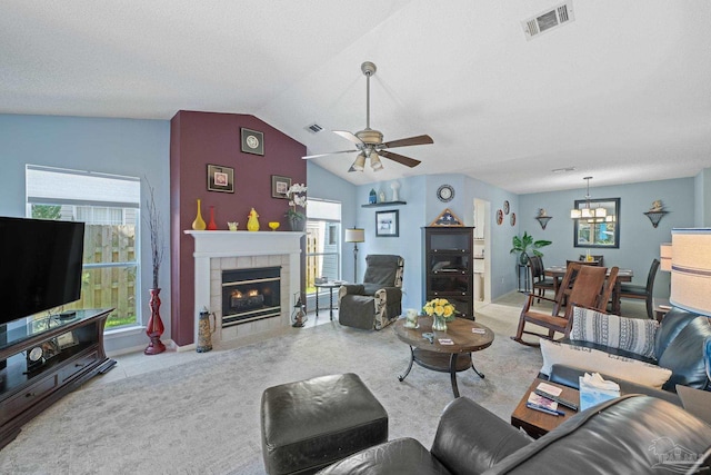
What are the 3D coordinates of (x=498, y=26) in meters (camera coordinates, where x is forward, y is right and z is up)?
(2.32, 1.11, 1.64)

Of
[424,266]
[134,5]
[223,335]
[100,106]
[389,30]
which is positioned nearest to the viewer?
[134,5]

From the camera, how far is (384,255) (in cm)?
521

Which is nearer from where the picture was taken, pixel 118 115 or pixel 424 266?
pixel 118 115

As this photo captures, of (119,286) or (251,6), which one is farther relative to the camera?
(119,286)

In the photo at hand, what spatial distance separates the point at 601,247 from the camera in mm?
6719

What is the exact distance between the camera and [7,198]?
2838mm

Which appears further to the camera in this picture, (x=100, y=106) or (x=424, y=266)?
(x=424, y=266)

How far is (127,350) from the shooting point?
3.50 metres

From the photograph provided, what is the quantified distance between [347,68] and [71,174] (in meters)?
3.16

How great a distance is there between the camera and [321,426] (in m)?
1.51

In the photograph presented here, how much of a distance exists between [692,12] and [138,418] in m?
4.89

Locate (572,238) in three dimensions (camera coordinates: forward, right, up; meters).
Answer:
(7.07, 5.16, -0.03)

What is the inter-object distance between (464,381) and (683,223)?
6.26 m

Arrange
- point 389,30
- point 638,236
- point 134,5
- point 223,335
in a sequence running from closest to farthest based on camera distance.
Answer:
point 134,5
point 389,30
point 223,335
point 638,236

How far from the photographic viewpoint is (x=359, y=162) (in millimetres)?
2816

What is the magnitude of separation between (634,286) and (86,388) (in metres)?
7.61

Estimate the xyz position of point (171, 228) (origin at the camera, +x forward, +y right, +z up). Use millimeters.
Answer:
(3787, -2338, 113)

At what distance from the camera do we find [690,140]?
3643 mm

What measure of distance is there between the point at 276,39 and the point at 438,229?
3622mm

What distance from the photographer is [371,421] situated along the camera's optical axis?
1584 millimetres

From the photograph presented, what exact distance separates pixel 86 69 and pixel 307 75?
182 centimetres

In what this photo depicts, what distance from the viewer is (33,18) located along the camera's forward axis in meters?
1.79
